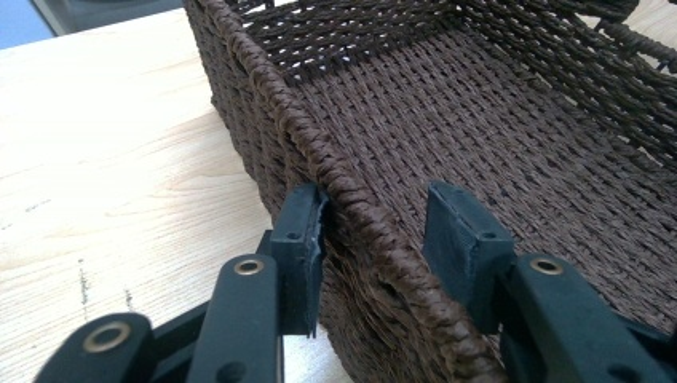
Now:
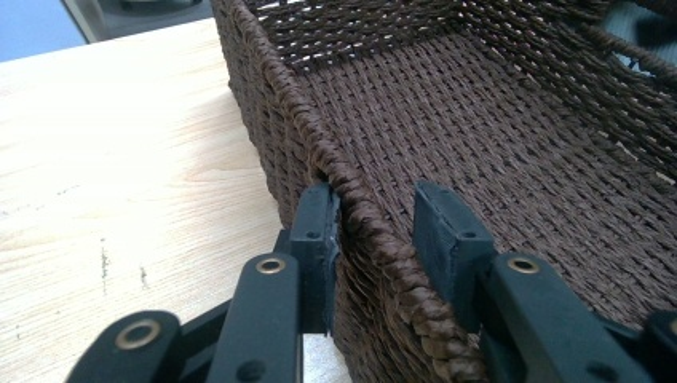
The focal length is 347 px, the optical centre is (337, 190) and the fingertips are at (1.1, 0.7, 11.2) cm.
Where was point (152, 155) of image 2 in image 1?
[131, 162]
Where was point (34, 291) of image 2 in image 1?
[5, 323]
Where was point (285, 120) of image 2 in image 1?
[276, 126]
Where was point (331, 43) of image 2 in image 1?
[323, 47]
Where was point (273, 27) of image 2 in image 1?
[260, 35]
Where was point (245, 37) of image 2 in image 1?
[230, 47]
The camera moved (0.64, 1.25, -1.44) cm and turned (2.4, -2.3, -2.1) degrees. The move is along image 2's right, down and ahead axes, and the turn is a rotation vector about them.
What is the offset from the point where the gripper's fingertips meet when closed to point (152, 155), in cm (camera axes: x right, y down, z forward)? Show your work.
Same point in image 1: (131, 162)
Lens distortion: small
Corrected for the turn = (131, 162) rotated by (-2.4, 2.3, 2.1) degrees = (151, 170)
Shift in y = 170 - 155 = 15 px
Pixels from centre = 170 - 190 = -20 px
Depth = (focal length · move down - pixels from centre · move ahead) / shift = (347 · 1.25 - (-20) · (-1.44)) / 15 = (433.75 - 28.8) / 15 = 404.95 / 15 = 27.0 cm
Right of the camera = (x - centre x) · depth / focal length = (152 - 337) · 27.0 / 347 = -14.4 cm
Down from the camera = (y - centre y) · depth / focal length = (155 - 190) · 27.0 / 347 = -2.7 cm
Offset = (right, down, depth) - fingertips = (-14.4, -2.7, 27.0) - (1.1, 0.7, 11.2) = (-15.5, -3.4, 15.8) cm
Would closing now pinch that exact spot? no
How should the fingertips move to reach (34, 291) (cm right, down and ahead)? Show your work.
Same point in image 1: (5, 323)
Lens distortion: small
Corrected for the turn = (5, 323) rotated by (-2.4, 2.3, 2.1) degrees = (21, 323)
Shift in y = 323 - 291 = 32 px
Pixels from centre = 323 - 190 = 133 px
Depth = (focal length · move down - pixels from centre · move ahead) / shift = (347 · 1.25 - 133 · (-1.44)) / 32 = (433.75 - (-191.52)) / 32 = 625.27 / 32 = 19.5 cm
Right of the camera ≈ -17.2 cm
Down from the camera ≈ 5.7 cm
Offset = (right, down, depth) - fingertips = (-17.2, 5.7, 19.5) - (1.1, 0.7, 11.2) = (-18.3, 5.0, 8.3) cm
Would closing now pinch that exact spot? no
